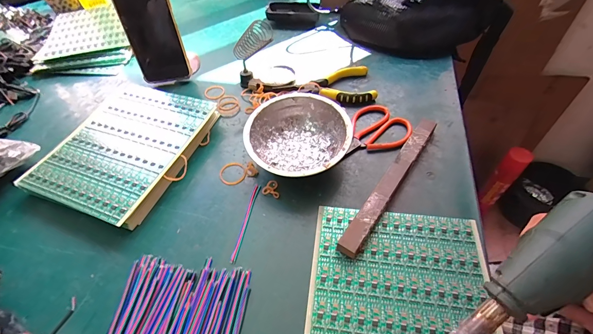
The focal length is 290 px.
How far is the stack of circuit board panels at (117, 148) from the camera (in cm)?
39.6
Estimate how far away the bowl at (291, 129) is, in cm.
37.3
